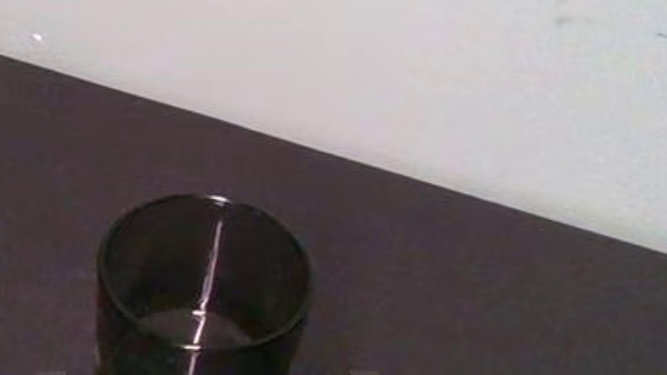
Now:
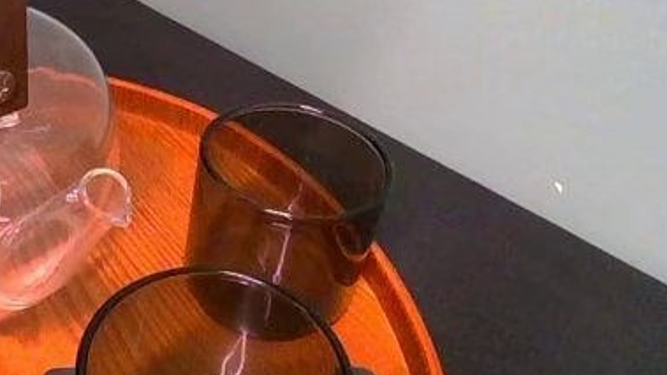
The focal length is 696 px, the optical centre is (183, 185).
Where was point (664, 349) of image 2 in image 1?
[92, 129]
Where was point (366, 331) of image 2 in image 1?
out of view
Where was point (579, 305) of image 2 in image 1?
[34, 115]
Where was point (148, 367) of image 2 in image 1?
out of view
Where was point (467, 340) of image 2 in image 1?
out of view
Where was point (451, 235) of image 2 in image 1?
out of view
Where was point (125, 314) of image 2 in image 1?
out of view
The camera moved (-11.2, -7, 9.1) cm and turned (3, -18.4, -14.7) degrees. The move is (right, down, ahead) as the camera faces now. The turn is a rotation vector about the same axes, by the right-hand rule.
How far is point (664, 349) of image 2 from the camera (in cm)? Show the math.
Match in image 1: (92, 129)
Lens distortion: small
With the camera's turn undone = (92, 129) rotated by (-3, 18.4, 14.7) degrees = (328, 173)
Disparity in x = 328 - 664 = -336 px
Pixels from centre = 328 - 183 = 145 px
Depth = (focal length · move right - pixels from centre · move ahead) / disparity = (696 · (-11.2) - 145 · 9.1) / (-336) = (-7795.2 - 1319.5) / (-336) = -9114.7 / (-336) = 27.1 cm
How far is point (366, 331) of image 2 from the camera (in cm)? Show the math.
Match in image 1: out of view, so can't triangulate
Depth by eye ≈ 25.1 cm
